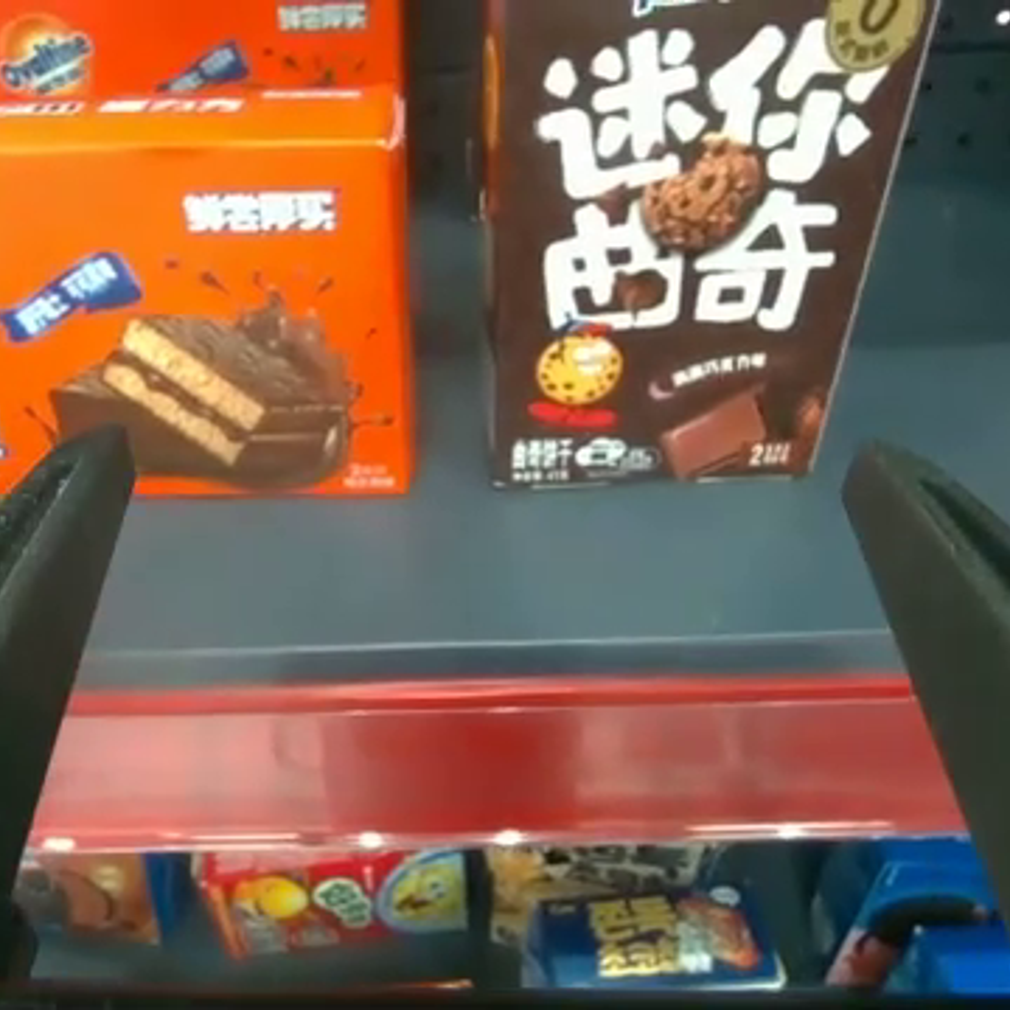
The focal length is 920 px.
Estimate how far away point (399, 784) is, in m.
0.214
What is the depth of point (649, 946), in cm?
41.5
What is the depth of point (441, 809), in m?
0.215
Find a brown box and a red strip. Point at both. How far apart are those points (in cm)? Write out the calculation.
Brown box: at (697, 239), depth ≈ 21.1 cm
Red strip: at (416, 758), depth ≈ 21.2 cm
Difference in the image plane ≈ 13.7 cm
Depth difference = 21.2 - 21.1 = 0.1 cm
Distance = √(difference in the image plane² + depth difference²) = √(13.7² + 0.1²) = 13.7 cm
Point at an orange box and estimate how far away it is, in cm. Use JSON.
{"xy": [51, 295], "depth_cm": 22.0}
